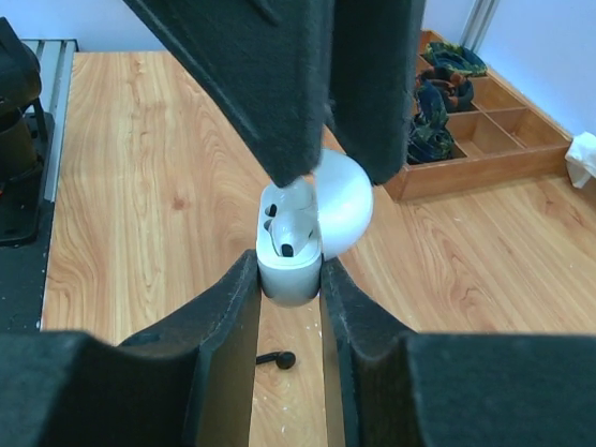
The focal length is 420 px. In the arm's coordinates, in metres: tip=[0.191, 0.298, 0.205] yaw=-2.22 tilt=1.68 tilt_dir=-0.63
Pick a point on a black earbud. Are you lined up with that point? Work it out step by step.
Black earbud: pixel (285, 359)
Spot straight below the gripper: (291, 262)
Error right in the picture ≈ 0.017 m
Error up in the picture ≈ 0.055 m, after correcting for the viewing angle (in raw pixels, the point is below the landing spot)
Picture right, in the arm's axes = (cos(yaw), sin(yaw)) = (cos(-2.22), sin(-2.22)) = (-0.605, -0.797)
Picture up, in the arm's axes = (-sin(yaw), cos(yaw)) = (0.797, -0.605)
Move = error right · picture right + error up · picture up = 0.017 · (-0.605, -0.797) + 0.055 · (0.797, -0.605) = (0.034, -0.047) m
Goal = tip + move = (0.191, 0.298) + (0.034, -0.047) = (0.225, 0.251) m
Distance to move = √(0.034² + (-0.047)²) = 0.058 m
Lined up (within 0.02 m)? 0.058 ≥ 0.02, so no
